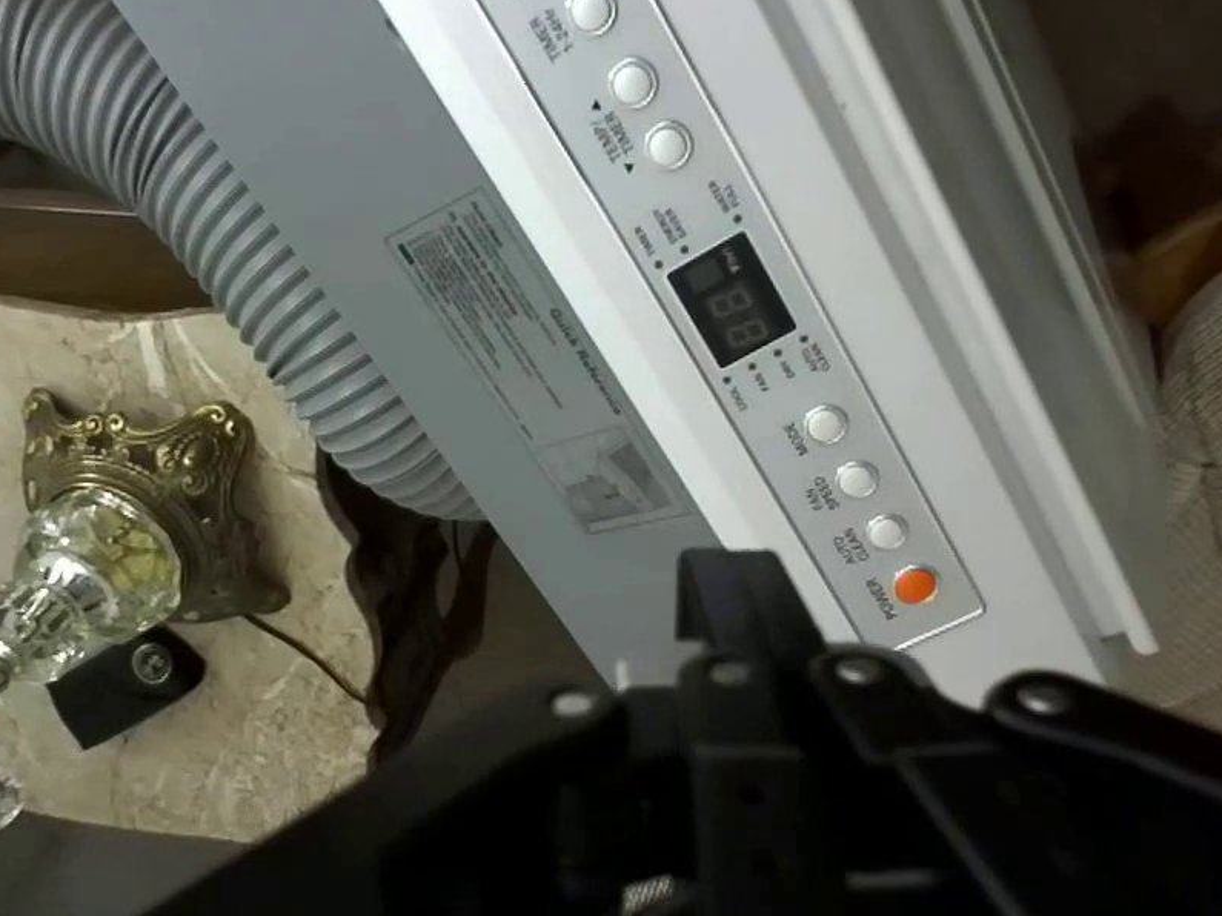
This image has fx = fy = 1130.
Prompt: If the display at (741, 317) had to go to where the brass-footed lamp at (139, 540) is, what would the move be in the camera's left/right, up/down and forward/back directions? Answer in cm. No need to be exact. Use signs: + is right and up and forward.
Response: [-34, -10, 39]

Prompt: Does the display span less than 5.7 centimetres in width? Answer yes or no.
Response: Yes.

